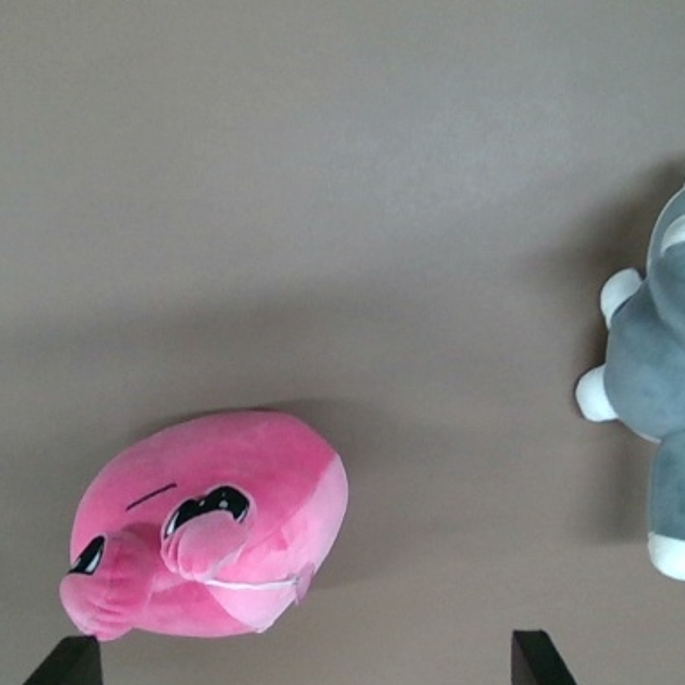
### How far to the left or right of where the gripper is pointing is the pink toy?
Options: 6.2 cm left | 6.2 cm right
6.2 cm left

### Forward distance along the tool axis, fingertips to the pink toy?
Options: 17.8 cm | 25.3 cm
17.8 cm

